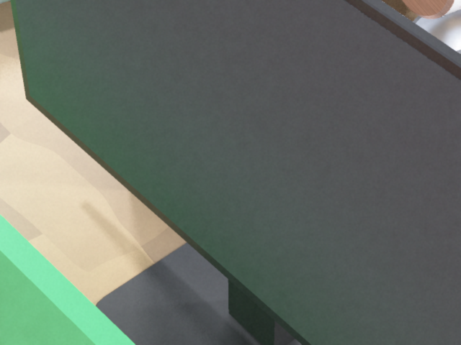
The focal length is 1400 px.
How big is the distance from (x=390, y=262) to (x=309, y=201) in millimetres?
74

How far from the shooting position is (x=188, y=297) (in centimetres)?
115.9

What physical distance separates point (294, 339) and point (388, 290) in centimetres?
23.4

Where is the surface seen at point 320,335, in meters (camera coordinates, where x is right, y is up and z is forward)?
(0.065, -0.118, 1.015)

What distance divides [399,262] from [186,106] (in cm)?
21.0

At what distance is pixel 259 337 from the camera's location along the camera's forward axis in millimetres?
1124

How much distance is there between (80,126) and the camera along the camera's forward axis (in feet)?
3.826

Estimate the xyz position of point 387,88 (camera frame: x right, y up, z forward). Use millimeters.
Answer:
(89, 48, 796)

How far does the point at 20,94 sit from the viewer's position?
134.1cm

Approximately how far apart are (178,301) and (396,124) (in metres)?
0.399

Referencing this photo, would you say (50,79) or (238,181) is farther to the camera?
(50,79)

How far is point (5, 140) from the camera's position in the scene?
51.14 inches

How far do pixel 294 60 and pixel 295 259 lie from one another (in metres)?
0.183

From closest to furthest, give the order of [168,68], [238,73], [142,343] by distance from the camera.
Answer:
1. [238,73]
2. [168,68]
3. [142,343]

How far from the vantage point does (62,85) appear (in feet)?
3.784

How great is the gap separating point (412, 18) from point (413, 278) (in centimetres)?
58.0

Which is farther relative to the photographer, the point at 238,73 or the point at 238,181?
the point at 238,181

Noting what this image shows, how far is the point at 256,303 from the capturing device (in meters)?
1.074

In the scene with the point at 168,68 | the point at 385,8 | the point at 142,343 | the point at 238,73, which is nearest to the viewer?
the point at 385,8

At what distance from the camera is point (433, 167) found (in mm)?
799

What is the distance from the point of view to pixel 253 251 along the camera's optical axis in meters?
1.033

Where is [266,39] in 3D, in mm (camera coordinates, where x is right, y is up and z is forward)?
(23, 82, 870)
